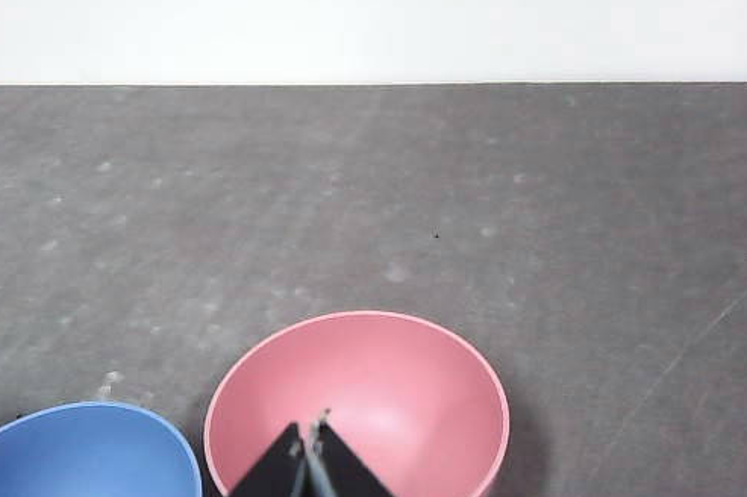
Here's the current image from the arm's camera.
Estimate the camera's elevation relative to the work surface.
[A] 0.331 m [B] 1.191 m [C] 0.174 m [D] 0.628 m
A
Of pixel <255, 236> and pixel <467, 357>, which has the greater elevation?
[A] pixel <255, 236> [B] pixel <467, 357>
B
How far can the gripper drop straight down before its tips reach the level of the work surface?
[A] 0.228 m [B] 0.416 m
A
